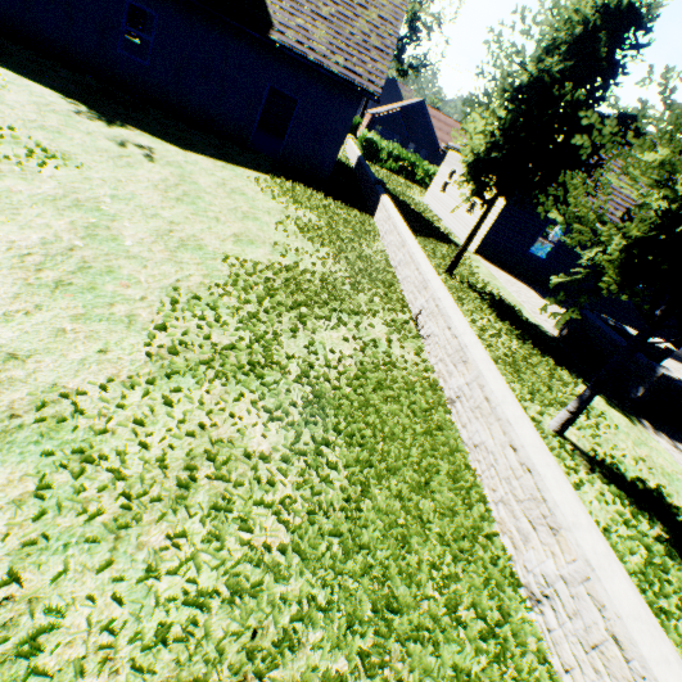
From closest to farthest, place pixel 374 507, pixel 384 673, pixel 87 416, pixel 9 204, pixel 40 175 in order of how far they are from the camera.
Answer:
pixel 384 673, pixel 87 416, pixel 374 507, pixel 9 204, pixel 40 175

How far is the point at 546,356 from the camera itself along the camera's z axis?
31.5ft

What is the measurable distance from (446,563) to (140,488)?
2.50 meters

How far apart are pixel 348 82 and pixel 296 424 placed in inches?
547

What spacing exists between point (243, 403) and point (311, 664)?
2.14 m

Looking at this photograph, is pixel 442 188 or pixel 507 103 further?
pixel 442 188

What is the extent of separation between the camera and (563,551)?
3391 mm

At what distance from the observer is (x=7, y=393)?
296 cm

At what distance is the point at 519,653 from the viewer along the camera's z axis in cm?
315

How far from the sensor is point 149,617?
2.29 meters

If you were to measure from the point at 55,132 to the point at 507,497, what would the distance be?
9.62m

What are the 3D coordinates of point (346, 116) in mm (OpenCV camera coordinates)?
(175, -8142, 14647)

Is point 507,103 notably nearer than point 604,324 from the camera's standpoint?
Yes

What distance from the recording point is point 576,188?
5448 millimetres

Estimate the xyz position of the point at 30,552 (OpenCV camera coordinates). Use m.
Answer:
(-1.73, 1.17, 2.27)

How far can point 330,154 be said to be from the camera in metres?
15.3

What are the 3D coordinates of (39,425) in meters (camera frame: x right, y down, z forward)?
(-2.14, 0.60, 2.87)

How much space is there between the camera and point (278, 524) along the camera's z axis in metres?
3.10

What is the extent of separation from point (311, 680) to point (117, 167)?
8.37 meters

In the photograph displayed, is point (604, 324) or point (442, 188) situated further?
point (442, 188)

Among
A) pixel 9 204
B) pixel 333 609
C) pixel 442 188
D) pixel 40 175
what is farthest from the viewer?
pixel 442 188

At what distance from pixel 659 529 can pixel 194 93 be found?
16.9 metres

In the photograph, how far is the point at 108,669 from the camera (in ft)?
6.71
